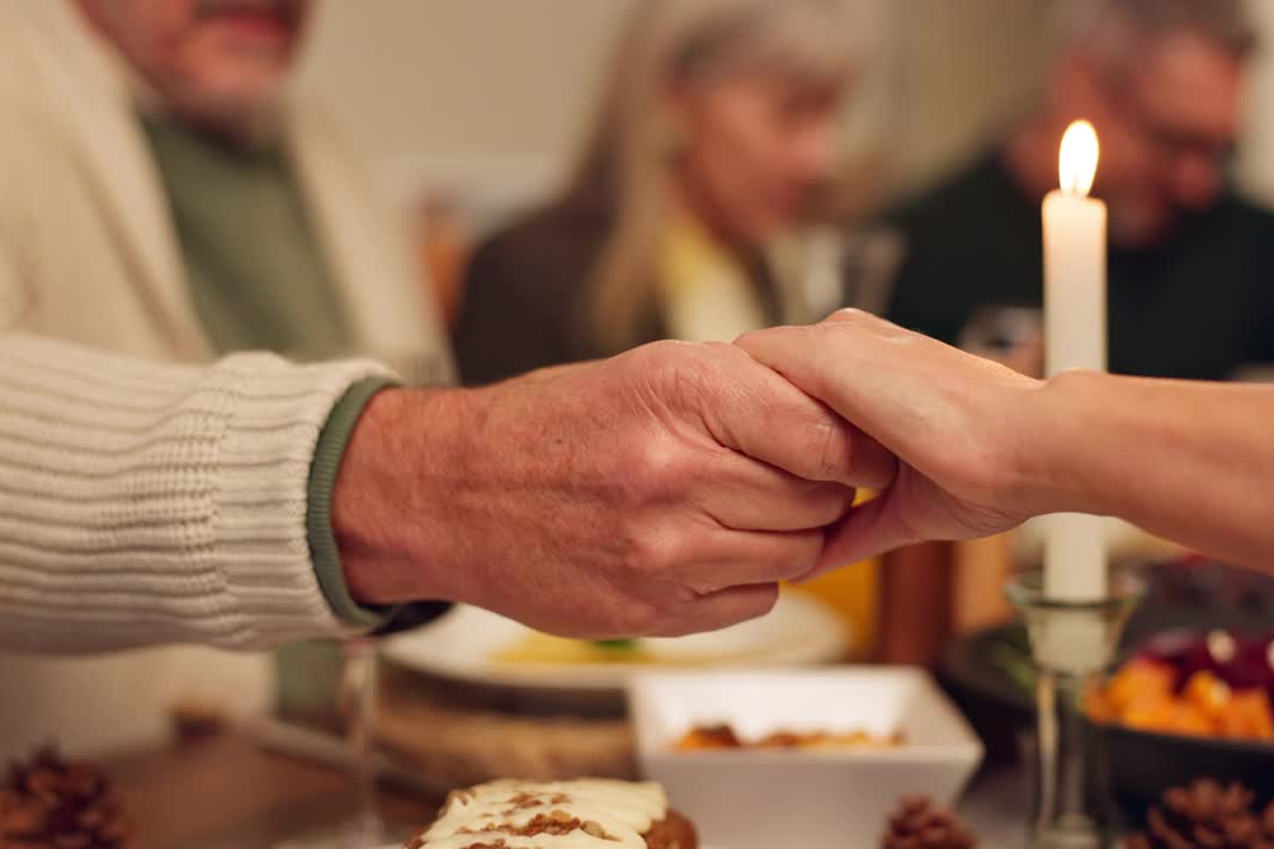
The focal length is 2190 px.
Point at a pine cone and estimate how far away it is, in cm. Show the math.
Position in the image: (1201, 820)
Edge pixels: (1127, 842), (1253, 813)
Size in pixels = √((1253 − 1127)² + (842 − 813)²) = 129 px
Physical size ≈ 5.1 cm
Distance = focal length × physical size / size in pixels = 2190 × 5.1 / 129 = 86.6 cm
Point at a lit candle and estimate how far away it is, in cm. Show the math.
Position in the image: (1075, 339)
Edge pixels: (1075, 122), (1075, 597)
Size in pixels = 597 − 122 = 475 px
Physical size ≈ 18.2 cm
Distance = focal length × physical size / size in pixels = 2190 × 18.2 / 475 = 83.9 cm
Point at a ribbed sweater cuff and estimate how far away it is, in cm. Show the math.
Position in the image: (320, 505)
Edge pixels: (339, 613), (350, 387)
Size in pixels = √((350 − 339)² + (613 − 387)²) = 226 px
Physical size ≈ 9.2 cm
Distance = focal length × physical size / size in pixels = 2190 × 9.2 / 226 = 89.2 cm
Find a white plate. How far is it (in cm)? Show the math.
Position in the image: (717, 649)
Edge pixels: (387, 657), (848, 634)
Size in pixels = √((848 − 387)² + (657 − 634)²) = 462 px
Physical size ≈ 26.4 cm
Distance = focal length × physical size / size in pixels = 2190 × 26.4 / 462 = 125.1 cm
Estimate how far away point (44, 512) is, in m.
0.899
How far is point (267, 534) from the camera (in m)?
0.871
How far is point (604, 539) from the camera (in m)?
0.865
